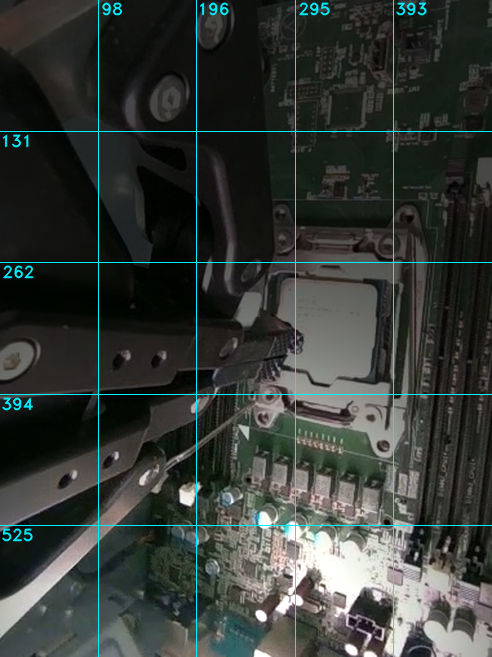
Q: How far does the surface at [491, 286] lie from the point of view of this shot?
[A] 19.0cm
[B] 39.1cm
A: A
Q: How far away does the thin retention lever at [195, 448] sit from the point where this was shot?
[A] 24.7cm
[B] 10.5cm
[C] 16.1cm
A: A
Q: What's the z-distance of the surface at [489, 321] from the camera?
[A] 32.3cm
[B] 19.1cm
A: B
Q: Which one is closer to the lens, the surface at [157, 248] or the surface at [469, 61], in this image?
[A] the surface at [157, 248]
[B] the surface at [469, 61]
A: A
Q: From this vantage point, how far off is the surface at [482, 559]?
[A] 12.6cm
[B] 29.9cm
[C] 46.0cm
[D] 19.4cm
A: D
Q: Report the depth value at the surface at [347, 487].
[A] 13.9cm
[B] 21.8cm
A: B
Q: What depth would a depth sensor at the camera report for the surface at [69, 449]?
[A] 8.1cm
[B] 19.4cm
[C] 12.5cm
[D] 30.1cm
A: A
